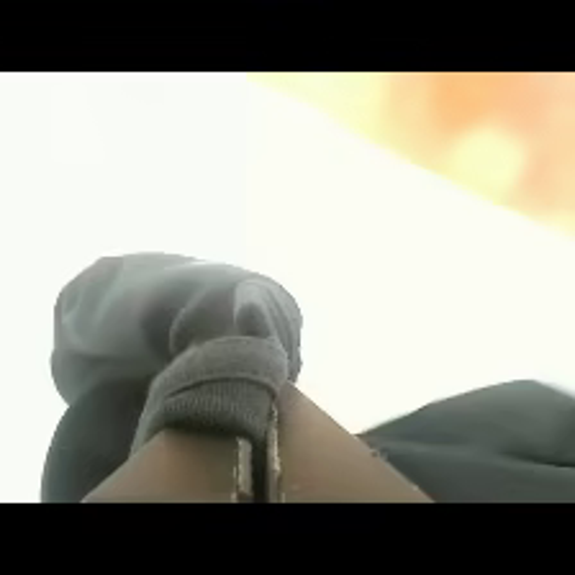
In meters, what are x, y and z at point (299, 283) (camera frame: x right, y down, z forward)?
(0.026, -0.012, 0.522)

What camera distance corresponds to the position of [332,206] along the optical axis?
56.2cm

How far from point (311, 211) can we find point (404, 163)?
14.9cm

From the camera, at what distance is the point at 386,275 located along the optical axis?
0.584 m

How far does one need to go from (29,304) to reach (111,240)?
0.237ft

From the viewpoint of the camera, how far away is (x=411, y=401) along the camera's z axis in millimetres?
566

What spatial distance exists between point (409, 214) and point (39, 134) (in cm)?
36.3

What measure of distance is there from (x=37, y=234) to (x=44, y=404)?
0.108 m

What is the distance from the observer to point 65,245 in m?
0.408

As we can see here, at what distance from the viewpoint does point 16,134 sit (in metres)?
0.393

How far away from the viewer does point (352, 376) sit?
0.537 meters

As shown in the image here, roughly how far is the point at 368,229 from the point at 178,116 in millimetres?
211

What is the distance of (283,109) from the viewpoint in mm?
547

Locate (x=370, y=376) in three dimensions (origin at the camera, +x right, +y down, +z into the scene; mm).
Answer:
(91, 70, 548)

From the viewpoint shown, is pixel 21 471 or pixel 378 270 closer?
pixel 21 471

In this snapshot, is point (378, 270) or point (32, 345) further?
point (378, 270)

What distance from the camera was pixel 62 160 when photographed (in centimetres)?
41.3

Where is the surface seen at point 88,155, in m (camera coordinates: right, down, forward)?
(-0.123, -0.098, 0.424)

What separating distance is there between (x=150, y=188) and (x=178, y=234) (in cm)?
3.9

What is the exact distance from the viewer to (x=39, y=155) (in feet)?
1.320
